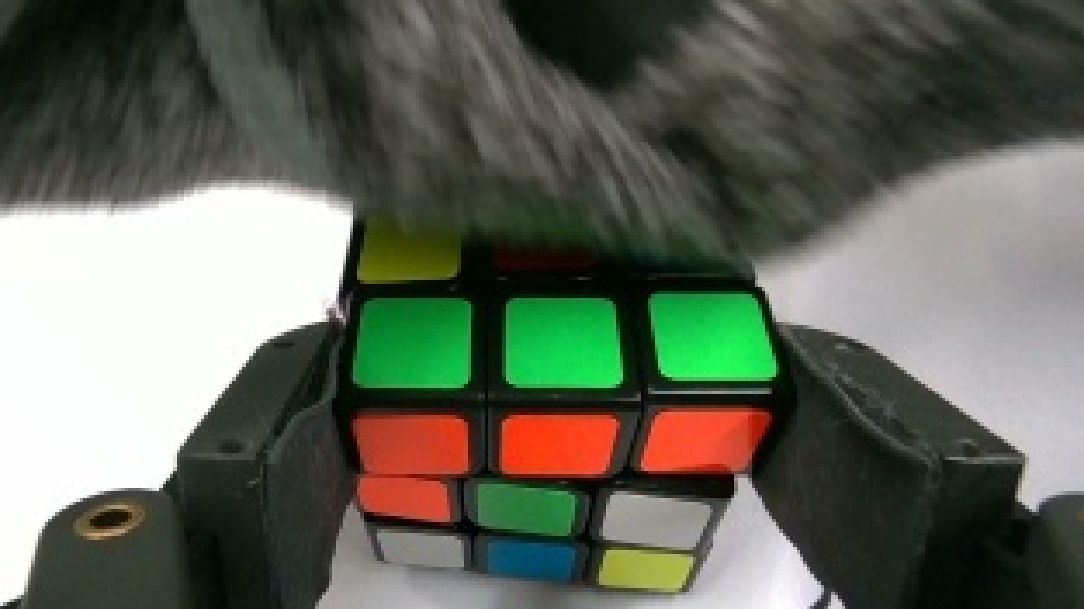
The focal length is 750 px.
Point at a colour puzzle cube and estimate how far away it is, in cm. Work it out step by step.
Pixel: (566, 378)
Endpoints: (339, 382), (752, 451)
Size in pixels = sqrt((752 - 339)**2 + (451 - 382)**2) = 419 px
Actual size ~ 5.2 cm
Distance from the camera = focal length * actual size / size in pixels = 750 * 5.2 / 419 = 9.3 cm
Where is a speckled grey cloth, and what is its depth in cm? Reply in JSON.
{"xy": [438, 105], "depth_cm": 7.8}
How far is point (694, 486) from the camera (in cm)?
10.1
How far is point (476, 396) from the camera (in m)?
0.090
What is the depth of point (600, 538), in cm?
11.0
